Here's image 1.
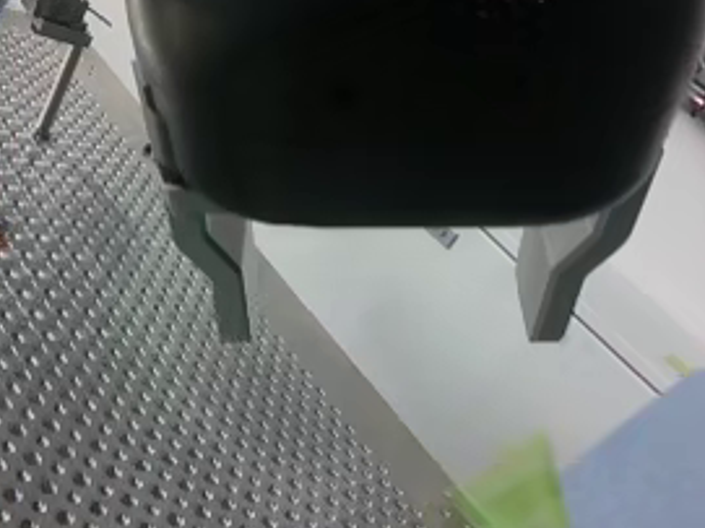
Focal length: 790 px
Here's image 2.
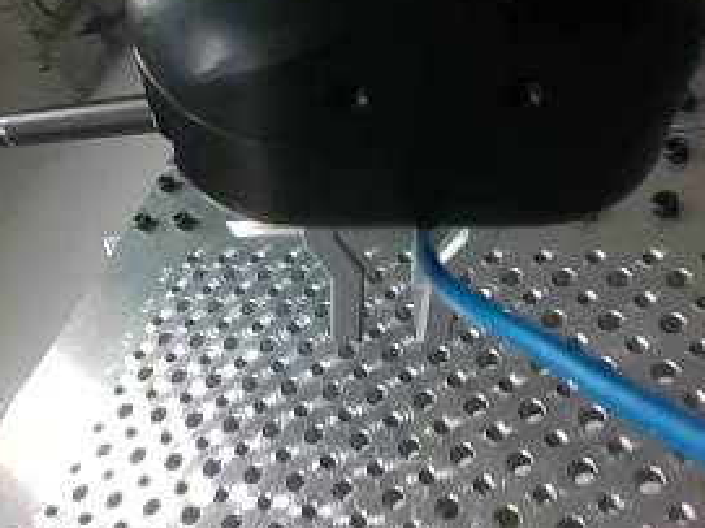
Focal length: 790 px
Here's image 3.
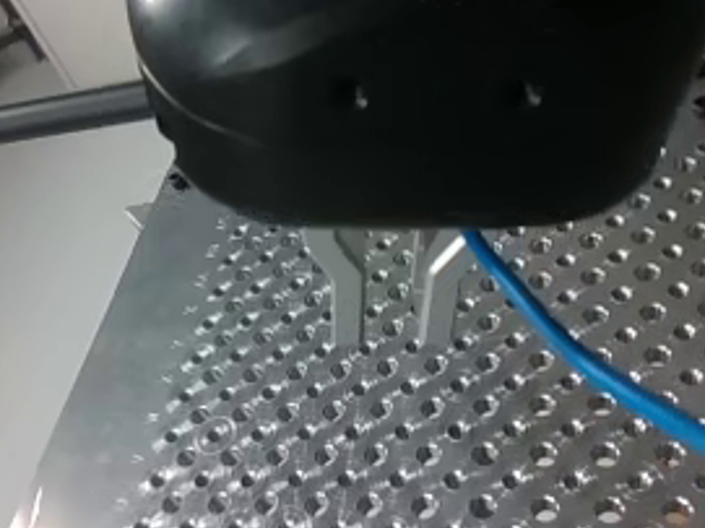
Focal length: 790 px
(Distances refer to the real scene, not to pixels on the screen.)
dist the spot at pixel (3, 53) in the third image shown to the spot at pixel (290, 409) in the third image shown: 86in
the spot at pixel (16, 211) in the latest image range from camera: 69in
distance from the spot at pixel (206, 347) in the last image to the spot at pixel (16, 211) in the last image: 62in
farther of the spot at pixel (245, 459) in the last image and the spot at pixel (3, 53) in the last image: the spot at pixel (3, 53) in the last image
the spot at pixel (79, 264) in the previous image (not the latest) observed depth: 66in
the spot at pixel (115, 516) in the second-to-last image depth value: 12in
